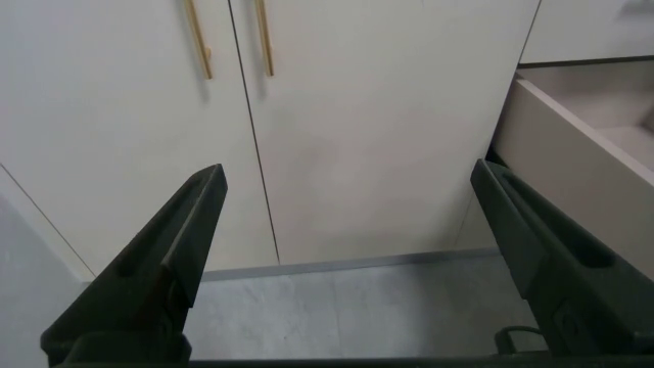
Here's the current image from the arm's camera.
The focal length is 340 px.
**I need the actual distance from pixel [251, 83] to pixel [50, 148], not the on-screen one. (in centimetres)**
30.1

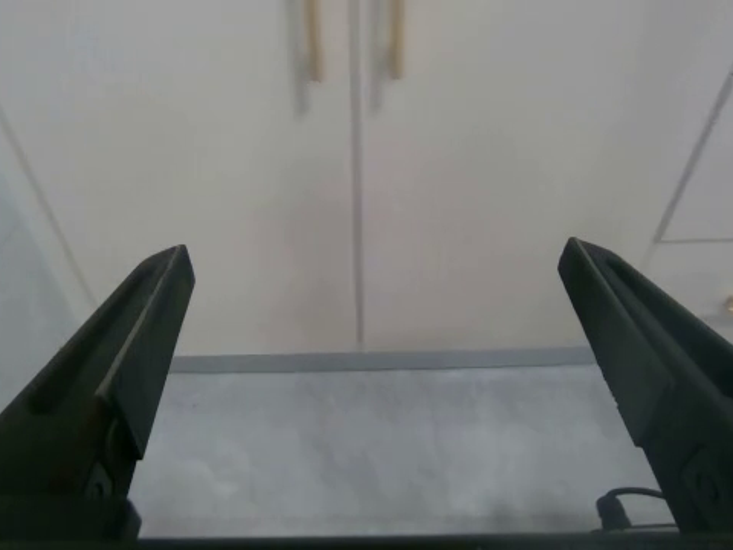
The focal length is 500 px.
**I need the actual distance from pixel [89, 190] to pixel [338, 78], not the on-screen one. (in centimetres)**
31.1

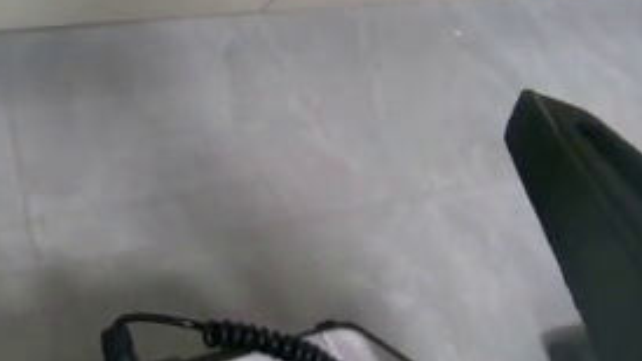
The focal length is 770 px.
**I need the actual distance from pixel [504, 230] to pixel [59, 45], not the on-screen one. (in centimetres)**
61.8

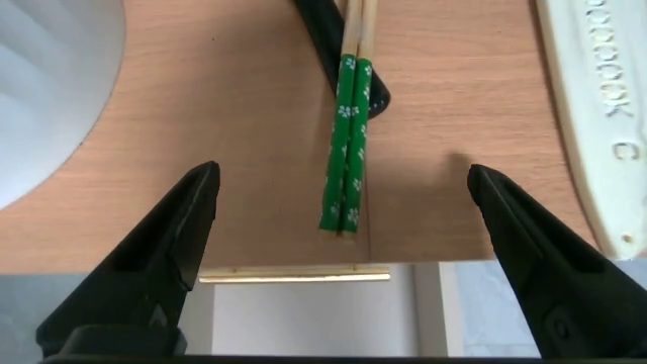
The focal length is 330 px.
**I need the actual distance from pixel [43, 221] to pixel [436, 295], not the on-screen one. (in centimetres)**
37.6

